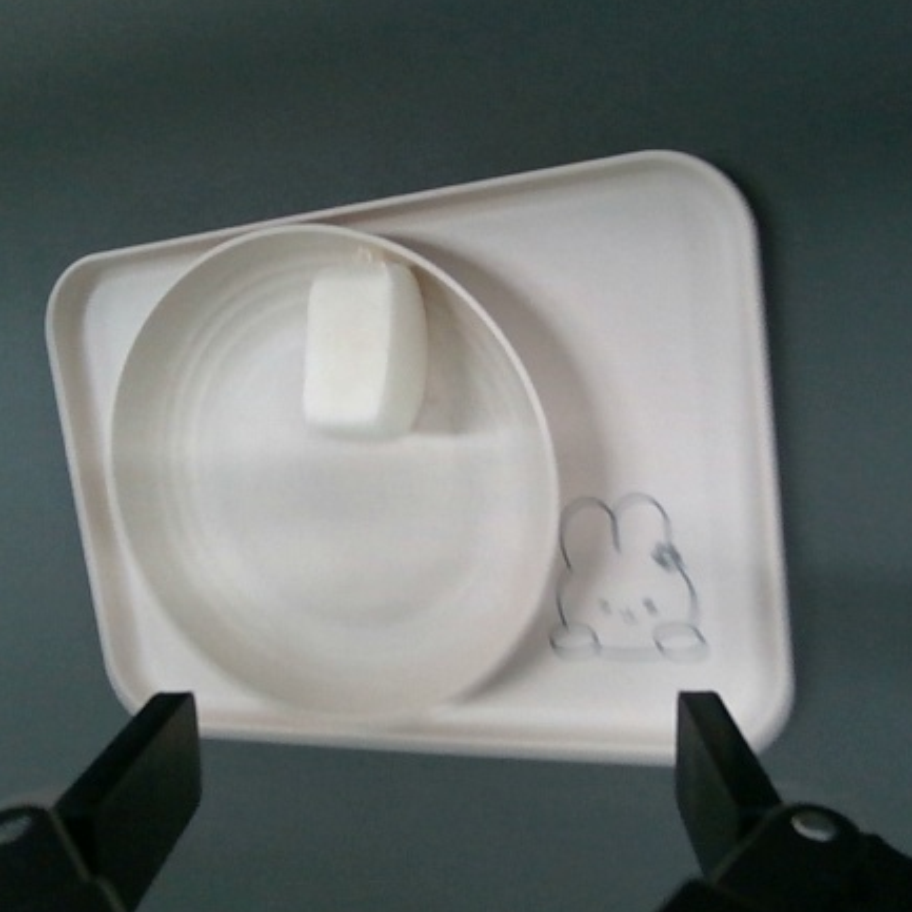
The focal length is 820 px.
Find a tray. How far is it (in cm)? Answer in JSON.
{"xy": [611, 266], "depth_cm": 29.0}
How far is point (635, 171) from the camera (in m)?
0.281
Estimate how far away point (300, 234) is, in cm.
32.4
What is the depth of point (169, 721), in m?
0.140
